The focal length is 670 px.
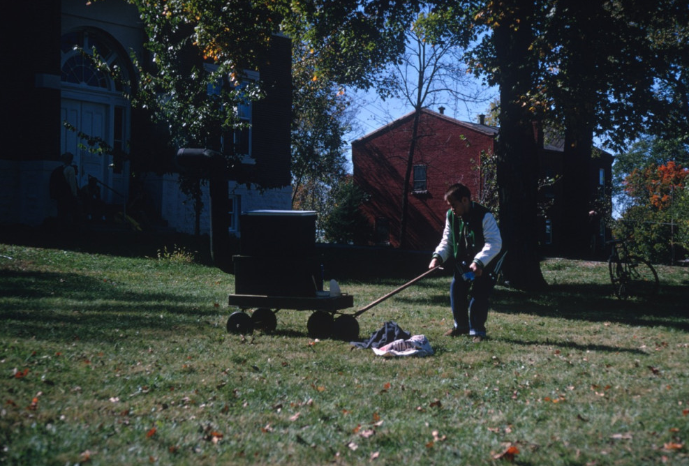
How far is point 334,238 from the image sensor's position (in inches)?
1379

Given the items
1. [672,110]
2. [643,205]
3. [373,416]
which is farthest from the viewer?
[643,205]

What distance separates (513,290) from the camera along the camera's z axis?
48.6 feet

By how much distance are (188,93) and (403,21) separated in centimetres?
554

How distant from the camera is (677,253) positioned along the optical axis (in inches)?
894

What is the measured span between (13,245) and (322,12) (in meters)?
8.70

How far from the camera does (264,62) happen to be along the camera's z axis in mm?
17338

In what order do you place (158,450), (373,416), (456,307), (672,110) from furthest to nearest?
1. (672,110)
2. (456,307)
3. (373,416)
4. (158,450)

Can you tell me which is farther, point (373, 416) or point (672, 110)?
point (672, 110)

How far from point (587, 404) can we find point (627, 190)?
50114mm

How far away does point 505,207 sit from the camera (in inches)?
582

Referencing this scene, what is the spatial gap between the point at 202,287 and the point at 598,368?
8005 mm

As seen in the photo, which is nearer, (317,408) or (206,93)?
(317,408)

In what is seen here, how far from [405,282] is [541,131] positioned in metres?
5.68

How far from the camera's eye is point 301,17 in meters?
16.6

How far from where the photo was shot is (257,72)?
2267 cm

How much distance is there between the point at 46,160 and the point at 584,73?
13198mm

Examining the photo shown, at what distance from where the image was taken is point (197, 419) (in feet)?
15.5

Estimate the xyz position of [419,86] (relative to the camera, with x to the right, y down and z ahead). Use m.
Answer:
(3.44, -6.73, 30.68)

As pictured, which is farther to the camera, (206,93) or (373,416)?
(206,93)

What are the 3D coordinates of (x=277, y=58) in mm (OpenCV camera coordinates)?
(-2356, -6121, 23406)

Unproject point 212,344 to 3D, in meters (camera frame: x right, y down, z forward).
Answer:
(-1.48, 1.26, 7.46)

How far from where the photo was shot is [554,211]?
40.4 m
